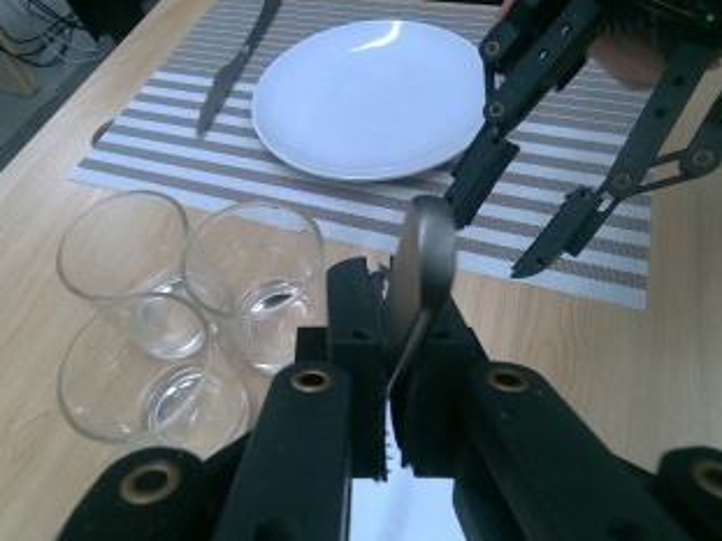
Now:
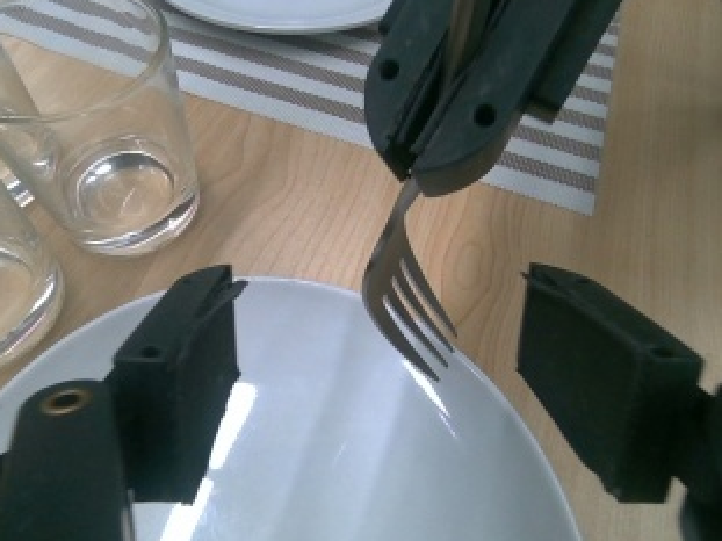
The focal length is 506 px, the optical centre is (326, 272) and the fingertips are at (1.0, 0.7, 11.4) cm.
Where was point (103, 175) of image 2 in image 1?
[259, 312]
